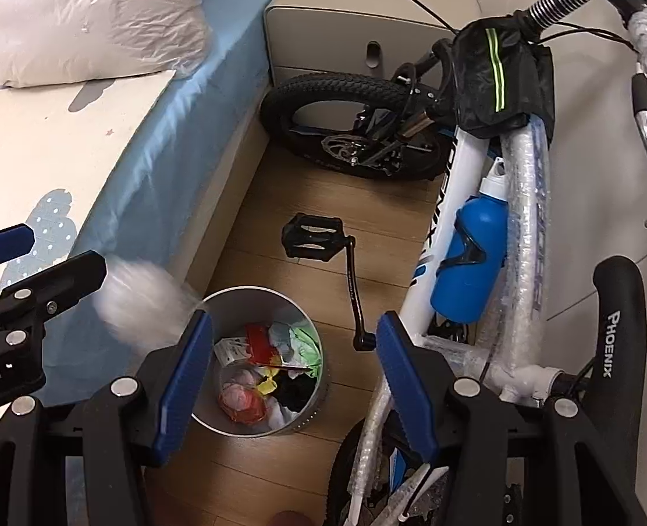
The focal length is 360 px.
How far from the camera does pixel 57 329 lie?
0.29m

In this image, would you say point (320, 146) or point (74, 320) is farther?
point (320, 146)

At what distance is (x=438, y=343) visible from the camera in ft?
1.36

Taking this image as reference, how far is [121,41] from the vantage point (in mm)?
359

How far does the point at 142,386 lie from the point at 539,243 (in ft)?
1.09

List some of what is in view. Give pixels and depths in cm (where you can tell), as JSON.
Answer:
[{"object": "brown wooden floor", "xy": [256, 254], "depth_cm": 85.1}, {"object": "blurry white crumpled wad", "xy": [146, 302]}, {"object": "round grey metal trash bin", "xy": [315, 413]}]

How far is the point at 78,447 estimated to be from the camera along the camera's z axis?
6.1 centimetres

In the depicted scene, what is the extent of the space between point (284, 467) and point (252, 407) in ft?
0.56

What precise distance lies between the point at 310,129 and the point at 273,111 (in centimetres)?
10.7

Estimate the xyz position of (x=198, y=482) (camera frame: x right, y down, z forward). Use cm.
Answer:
(-25.4, 48.0, 63.2)

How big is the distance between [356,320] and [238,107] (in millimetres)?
424

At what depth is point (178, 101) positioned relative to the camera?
429 mm

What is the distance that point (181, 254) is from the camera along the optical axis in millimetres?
522

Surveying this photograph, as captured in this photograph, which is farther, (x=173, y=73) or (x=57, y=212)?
(x=173, y=73)

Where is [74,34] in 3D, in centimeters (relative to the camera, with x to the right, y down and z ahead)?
(-34.7, -31.4, 33.2)

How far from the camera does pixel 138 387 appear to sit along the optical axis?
2.91 inches

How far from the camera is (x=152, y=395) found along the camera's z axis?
76 millimetres

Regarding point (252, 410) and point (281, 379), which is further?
point (281, 379)
